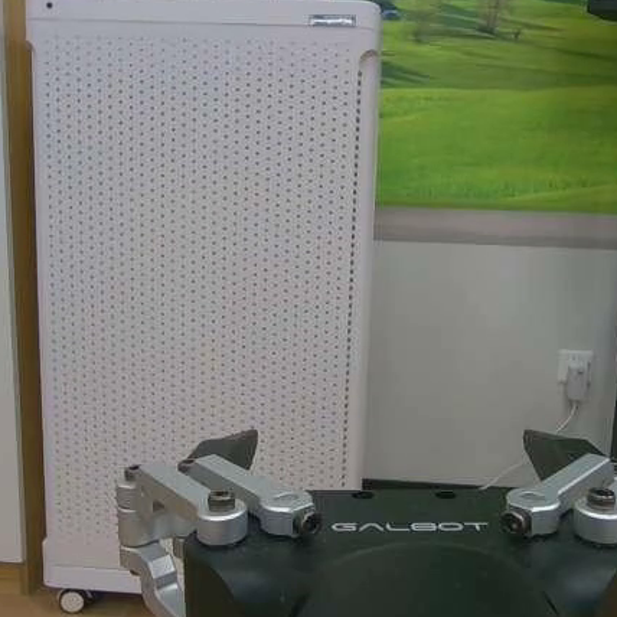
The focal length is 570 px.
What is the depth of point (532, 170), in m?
1.37
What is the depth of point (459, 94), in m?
1.35
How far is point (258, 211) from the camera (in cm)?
89.8
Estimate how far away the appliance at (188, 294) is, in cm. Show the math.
Actual size ≈ 54.8 cm
Opposite edges: (40, 292), (370, 298)
Size in the image = √((370 − 40)² + (298 − 292)²) = 330 px
Distance from the camera = focal length × actual size / size in the image = 570 × 54.8 / 330 = 94.7 cm
